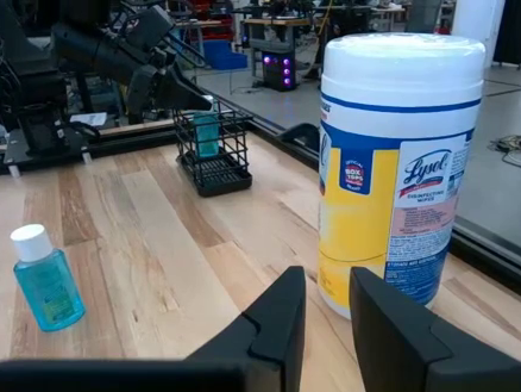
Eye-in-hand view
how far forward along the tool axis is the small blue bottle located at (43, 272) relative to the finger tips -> 0.163 m
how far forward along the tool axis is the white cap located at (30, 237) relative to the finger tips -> 0.161 m
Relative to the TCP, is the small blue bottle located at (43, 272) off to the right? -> no
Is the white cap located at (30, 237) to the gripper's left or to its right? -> left
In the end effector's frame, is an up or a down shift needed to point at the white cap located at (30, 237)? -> down
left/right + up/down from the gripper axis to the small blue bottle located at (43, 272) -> left: 0.202 m, down: 0.089 m
